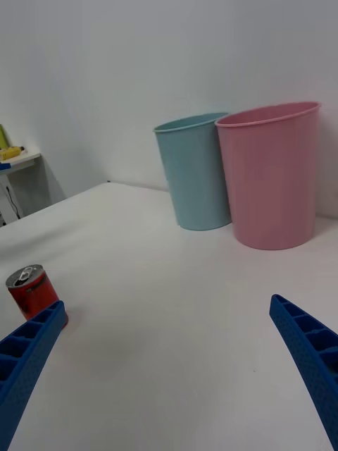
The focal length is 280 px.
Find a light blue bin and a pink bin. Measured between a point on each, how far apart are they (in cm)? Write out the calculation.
Light blue bin: pixel (193, 172), depth ~ 54.7 cm
Pink bin: pixel (272, 175), depth ~ 42.8 cm
Difference across the image ~ 11.3 cm
Depth difference = 54.7 - 42.8 = 11.9 cm
Straight-line distance = sqrt(difference across the image**2 + depth difference**2) = sqrt(11.3**2 + 11.9**2) = 16.4 cm
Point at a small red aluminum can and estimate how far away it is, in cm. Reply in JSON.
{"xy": [32, 293], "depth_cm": 37.6}
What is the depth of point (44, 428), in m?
0.292
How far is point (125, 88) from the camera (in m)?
0.836
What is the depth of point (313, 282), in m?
0.396
